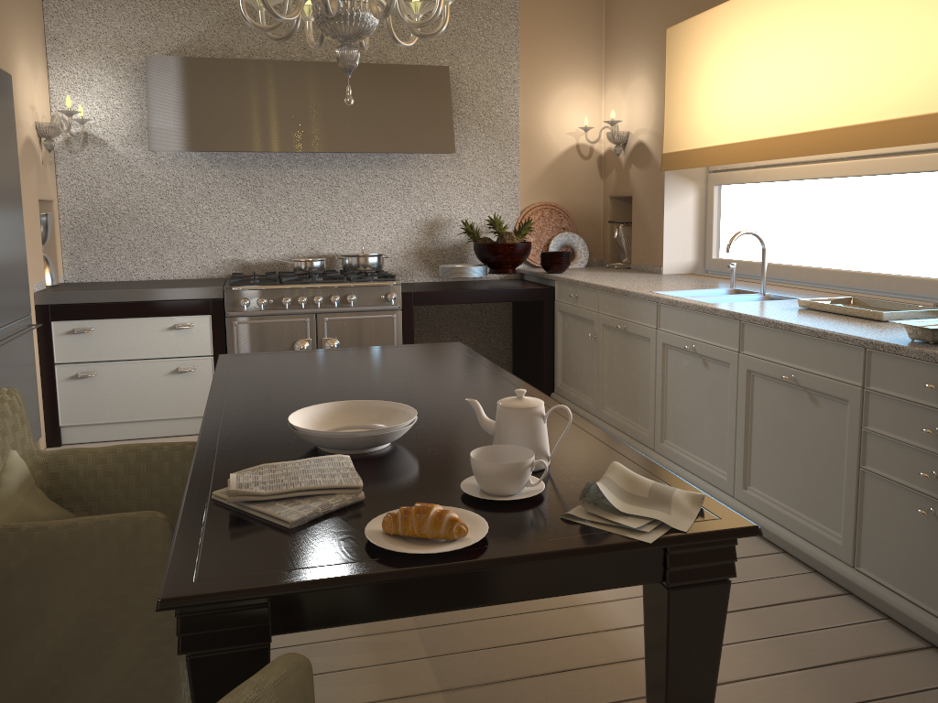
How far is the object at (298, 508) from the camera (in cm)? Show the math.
Opposite edges: (212, 496), (365, 498)
True size ~ 27.3 cm
Size in pixels = sqrt((365 - 212)**2 + (498 - 496)**2) = 153 px
Focal length ~ 810 px
Depth = focal length * true size / size in pixels = 810 * 27.3 / 153 = 144.5 cm
